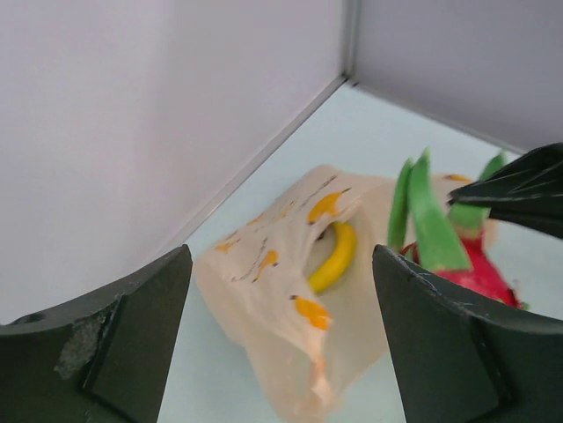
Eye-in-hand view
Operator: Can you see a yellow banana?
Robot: Yes
